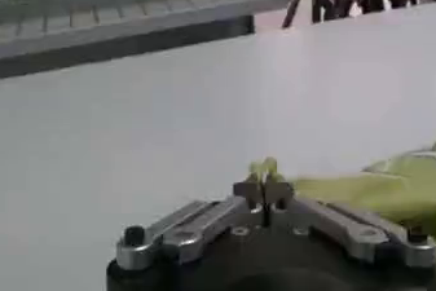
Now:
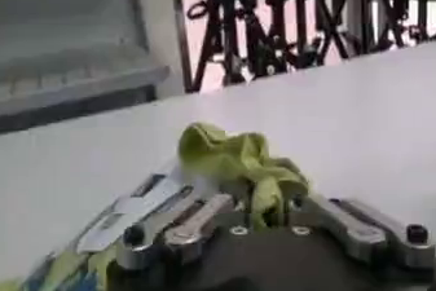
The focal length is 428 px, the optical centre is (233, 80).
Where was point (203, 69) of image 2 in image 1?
[297, 2]
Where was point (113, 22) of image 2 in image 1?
out of view
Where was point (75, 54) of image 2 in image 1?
out of view
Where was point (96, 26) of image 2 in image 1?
out of view
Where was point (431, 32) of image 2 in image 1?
out of view
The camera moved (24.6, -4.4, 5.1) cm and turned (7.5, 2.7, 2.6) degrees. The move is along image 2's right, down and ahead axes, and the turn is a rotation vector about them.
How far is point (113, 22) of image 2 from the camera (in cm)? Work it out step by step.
Match in image 1: out of view, so can't triangulate
Depth by eye ≈ 132.1 cm
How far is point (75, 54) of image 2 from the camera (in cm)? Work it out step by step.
Match in image 1: out of view, so can't triangulate
Depth by eye ≈ 123.1 cm
